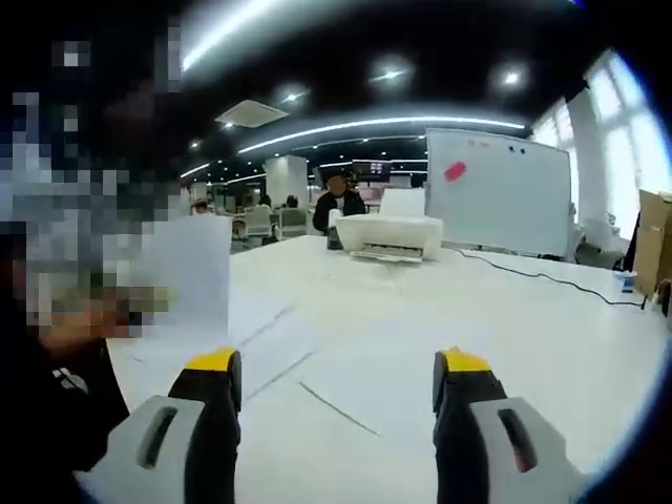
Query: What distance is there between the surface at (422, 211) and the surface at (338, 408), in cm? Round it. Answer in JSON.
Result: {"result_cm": 95}
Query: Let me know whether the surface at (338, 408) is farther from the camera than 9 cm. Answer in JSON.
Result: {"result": true}
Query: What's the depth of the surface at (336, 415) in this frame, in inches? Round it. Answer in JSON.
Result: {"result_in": 8}
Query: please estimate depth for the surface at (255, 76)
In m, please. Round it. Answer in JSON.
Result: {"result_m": 2.05}
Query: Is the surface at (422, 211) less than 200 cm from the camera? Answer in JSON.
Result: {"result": true}
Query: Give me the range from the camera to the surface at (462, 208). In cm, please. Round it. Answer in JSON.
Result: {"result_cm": 95}
